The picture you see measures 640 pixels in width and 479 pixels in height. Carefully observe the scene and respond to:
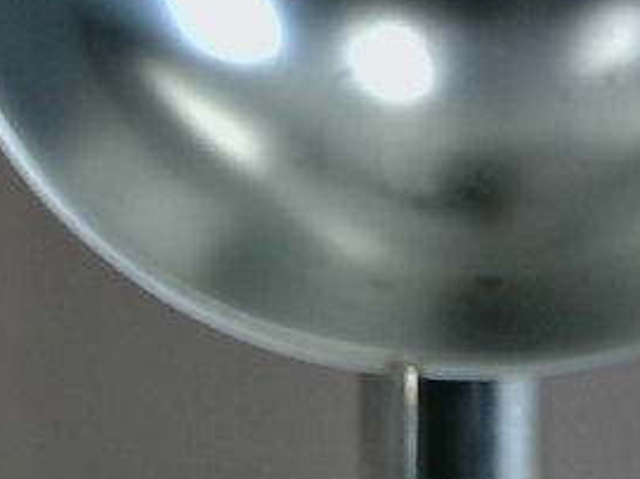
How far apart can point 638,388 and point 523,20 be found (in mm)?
222

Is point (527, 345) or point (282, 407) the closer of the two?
point (527, 345)

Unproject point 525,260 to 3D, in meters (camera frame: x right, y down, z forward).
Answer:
(0.018, 0.002, 0.096)

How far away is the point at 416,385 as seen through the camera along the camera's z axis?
9.3cm

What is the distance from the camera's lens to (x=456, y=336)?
0.305ft

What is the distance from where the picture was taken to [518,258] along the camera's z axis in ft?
0.315

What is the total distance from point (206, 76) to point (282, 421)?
0.733ft

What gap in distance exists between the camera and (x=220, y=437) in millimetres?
317

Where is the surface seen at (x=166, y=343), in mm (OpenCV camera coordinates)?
(-42, 28, 307)

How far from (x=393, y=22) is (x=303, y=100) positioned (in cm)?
1.3

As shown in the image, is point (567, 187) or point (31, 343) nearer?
point (567, 187)

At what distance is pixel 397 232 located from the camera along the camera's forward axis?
0.097 meters

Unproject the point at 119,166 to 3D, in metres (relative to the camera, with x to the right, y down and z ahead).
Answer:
(-0.018, -0.006, 0.096)

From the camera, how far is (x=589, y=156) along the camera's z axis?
10.2 centimetres

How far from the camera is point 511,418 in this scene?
0.315 feet

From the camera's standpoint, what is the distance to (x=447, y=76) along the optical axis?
0.349ft

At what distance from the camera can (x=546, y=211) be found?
99mm

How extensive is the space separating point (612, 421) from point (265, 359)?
9.9cm

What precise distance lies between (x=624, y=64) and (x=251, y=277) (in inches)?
1.73
